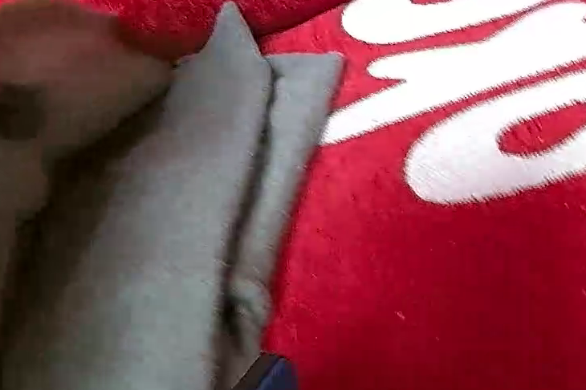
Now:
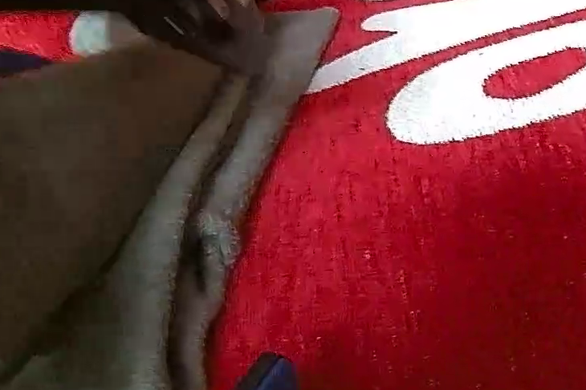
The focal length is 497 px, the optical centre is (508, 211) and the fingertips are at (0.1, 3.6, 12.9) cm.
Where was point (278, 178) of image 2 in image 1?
[303, 238]
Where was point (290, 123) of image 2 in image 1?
[307, 178]
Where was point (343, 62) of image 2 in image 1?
[355, 111]
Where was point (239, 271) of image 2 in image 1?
[272, 327]
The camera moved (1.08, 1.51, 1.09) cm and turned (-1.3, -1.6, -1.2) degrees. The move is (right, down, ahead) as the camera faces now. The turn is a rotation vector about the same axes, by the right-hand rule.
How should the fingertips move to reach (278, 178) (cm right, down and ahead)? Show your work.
Same point in image 1: (303, 238)
Lens distortion: too large to triangulate
Depth ≈ 16.7 cm
Right of the camera ≈ -8.3 cm
Down from the camera ≈ -1.2 cm
Offset = (right, down, depth) - fingertips = (-8.3, -1.2, 16.7) - (0.1, 3.6, 12.9) = (-8.4, -4.8, 3.8) cm
Would closing now pinch that exact spot? no
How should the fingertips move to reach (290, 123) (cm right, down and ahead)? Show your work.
Same point in image 1: (307, 178)
Lens distortion: too large to triangulate
Depth ≈ 18.7 cm
Right of the camera ≈ -8.9 cm
Down from the camera ≈ -3.6 cm
Offset = (right, down, depth) - fingertips = (-8.9, -3.6, 18.7) - (0.1, 3.6, 12.9) = (-9.0, -7.2, 5.8) cm
Would closing now pinch that exact spot? no
